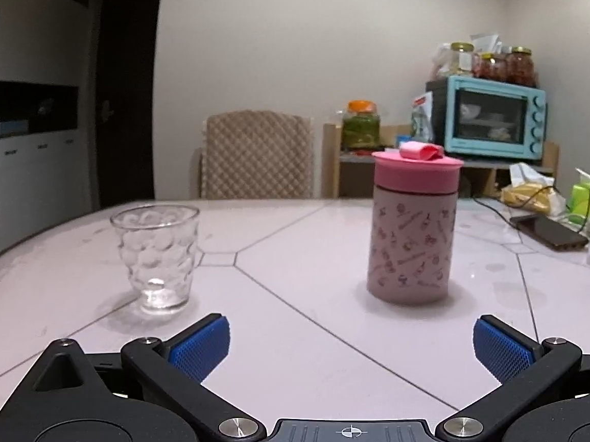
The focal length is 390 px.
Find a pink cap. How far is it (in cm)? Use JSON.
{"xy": [419, 167], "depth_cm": 32.6}
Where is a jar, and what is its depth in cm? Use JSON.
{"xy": [521, 64], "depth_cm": 130.2}
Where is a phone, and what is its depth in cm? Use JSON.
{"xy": [543, 229], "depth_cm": 59.0}
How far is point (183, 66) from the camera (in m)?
1.358
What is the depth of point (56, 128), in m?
2.257
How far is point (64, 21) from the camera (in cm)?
189.2
